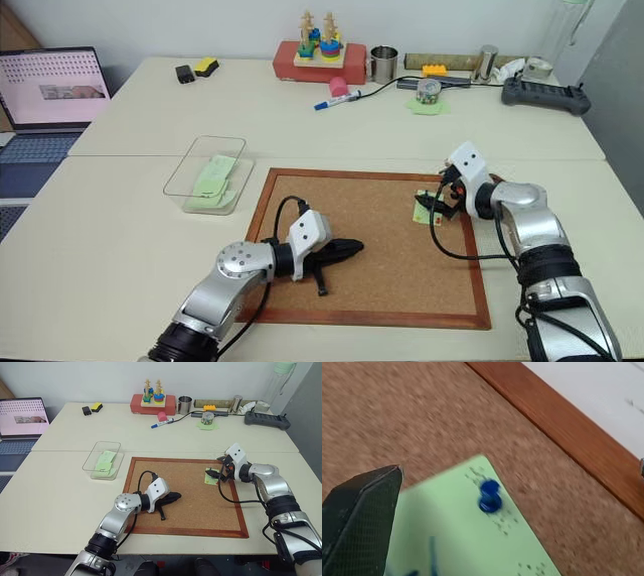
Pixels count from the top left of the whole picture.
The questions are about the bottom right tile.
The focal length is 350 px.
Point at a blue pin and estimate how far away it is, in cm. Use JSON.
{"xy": [490, 496], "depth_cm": 11.3}
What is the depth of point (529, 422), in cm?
13.5
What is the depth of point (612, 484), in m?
0.122
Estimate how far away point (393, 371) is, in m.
0.143
